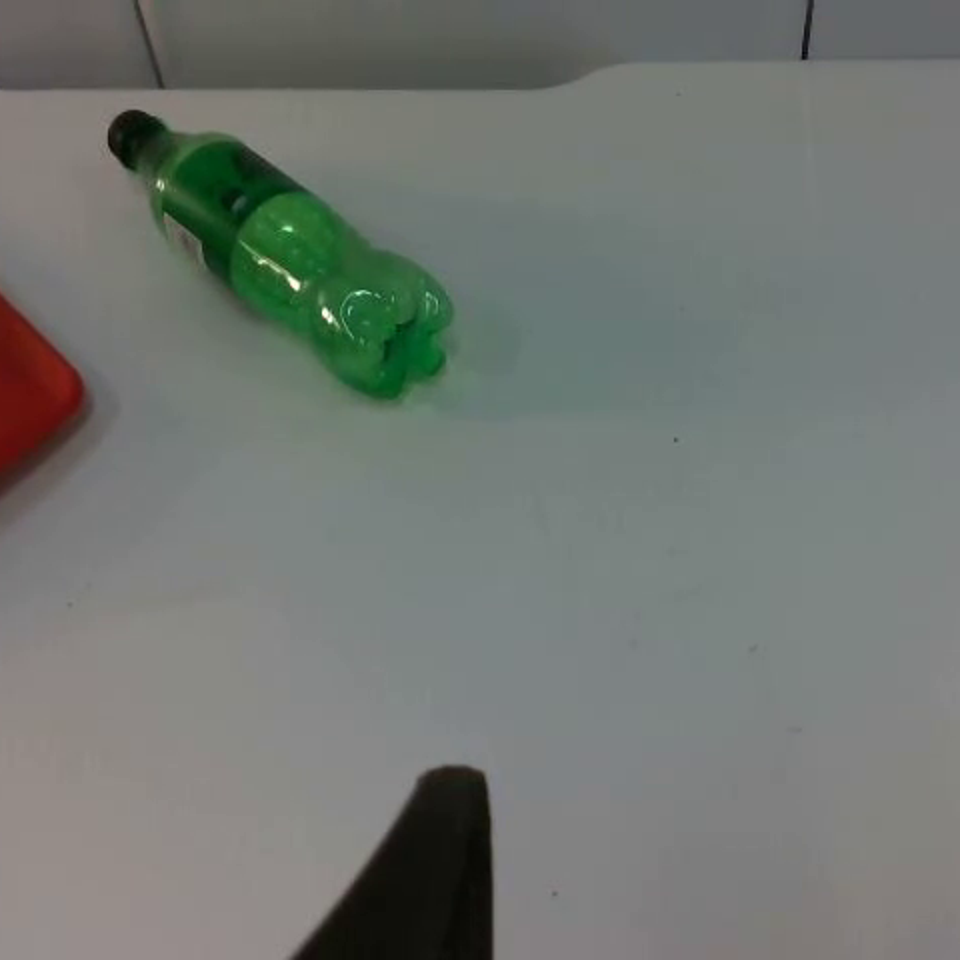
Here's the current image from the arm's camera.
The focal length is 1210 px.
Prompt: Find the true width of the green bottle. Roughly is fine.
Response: 57mm

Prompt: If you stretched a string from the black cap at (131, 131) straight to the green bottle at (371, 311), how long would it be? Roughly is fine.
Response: 211mm

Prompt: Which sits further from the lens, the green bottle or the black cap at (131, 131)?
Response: The black cap

